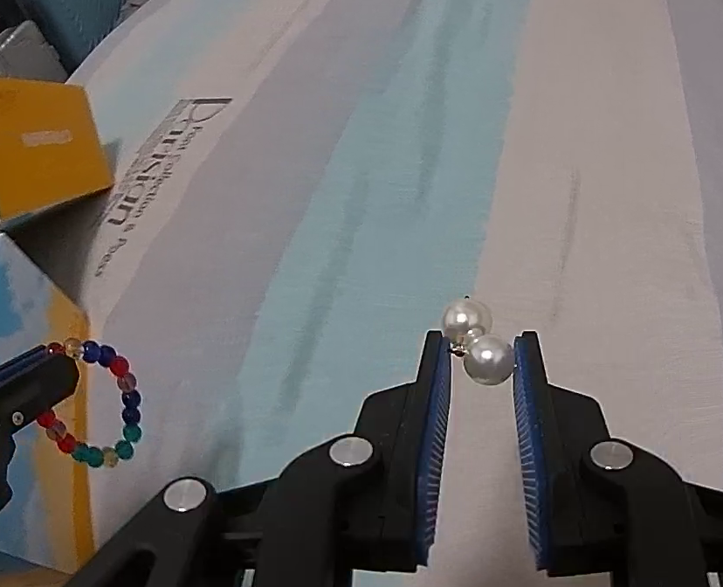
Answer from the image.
Input: Give the depth of pixel (685, 370) relative to the camera. [inches]
Output: Approximately 9.6 in
Input: Compute the depth of pixel (48, 75) in camera coordinates. [inches]
Output: Approximately 36.1 in
Input: How long would a straight line from pixel (48, 75) to pixel (685, 370) be (inches)?
Output: Approximately 46.1 in
